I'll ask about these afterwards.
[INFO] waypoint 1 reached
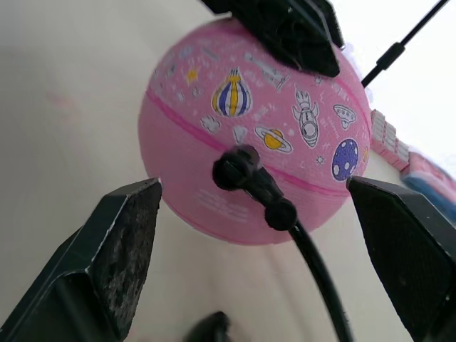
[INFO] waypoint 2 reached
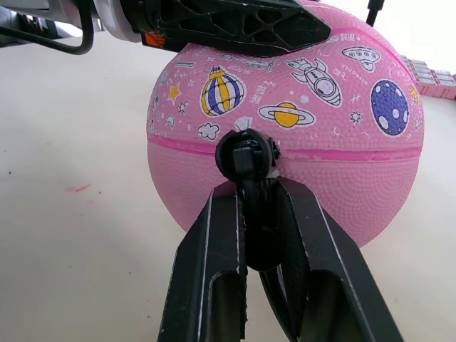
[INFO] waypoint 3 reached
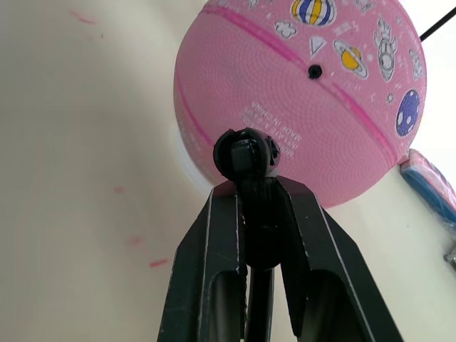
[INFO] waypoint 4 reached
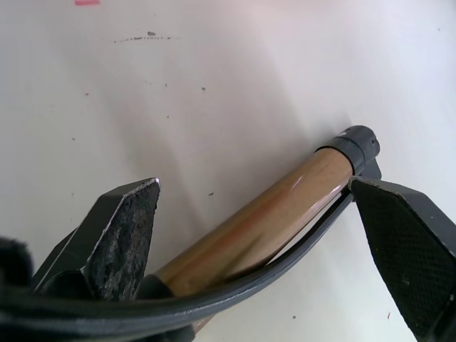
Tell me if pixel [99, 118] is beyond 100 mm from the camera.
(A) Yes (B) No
A
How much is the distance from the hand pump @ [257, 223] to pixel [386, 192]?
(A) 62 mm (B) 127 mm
A
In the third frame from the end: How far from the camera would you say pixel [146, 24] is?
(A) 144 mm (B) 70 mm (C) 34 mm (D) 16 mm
A
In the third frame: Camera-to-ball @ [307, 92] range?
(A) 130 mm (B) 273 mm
A
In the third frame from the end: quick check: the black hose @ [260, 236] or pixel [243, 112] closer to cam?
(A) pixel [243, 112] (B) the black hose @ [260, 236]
B
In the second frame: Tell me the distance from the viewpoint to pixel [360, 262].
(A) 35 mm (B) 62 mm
B
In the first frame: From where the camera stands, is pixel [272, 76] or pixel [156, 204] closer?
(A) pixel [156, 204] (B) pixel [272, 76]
A
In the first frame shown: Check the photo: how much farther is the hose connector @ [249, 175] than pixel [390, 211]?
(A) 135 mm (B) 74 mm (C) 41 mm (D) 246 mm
C
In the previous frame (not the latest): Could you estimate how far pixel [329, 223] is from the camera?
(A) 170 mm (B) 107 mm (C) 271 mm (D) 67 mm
D
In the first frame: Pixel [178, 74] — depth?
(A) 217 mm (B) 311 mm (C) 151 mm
C
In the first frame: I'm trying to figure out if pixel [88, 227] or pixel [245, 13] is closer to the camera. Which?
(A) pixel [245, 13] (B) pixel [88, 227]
B
